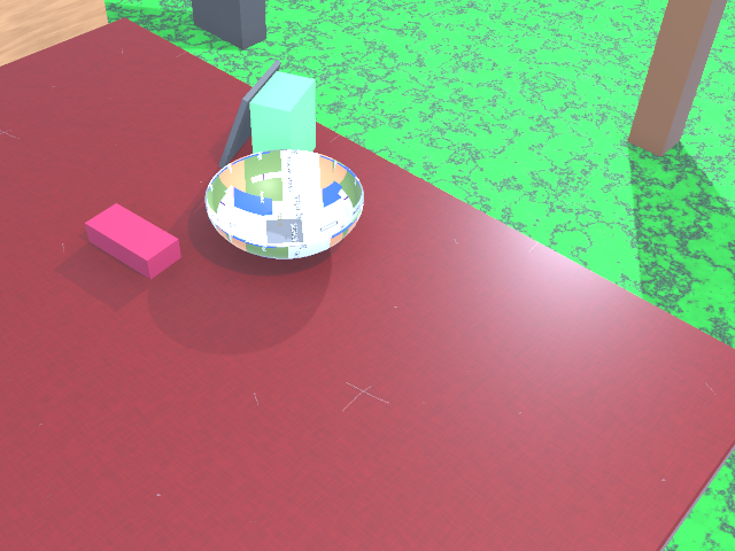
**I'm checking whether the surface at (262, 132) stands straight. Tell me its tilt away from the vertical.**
0 deg

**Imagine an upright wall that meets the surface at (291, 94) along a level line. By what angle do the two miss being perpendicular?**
0 deg

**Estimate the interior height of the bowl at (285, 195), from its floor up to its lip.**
4.1 cm

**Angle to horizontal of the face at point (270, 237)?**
0 deg

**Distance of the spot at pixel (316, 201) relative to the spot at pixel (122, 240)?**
18.3 cm

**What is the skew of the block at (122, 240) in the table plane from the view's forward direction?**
55 deg

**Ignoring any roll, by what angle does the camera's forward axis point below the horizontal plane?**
43 deg

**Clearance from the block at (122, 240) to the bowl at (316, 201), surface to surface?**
3.3 cm

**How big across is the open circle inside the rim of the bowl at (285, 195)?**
13.9 cm

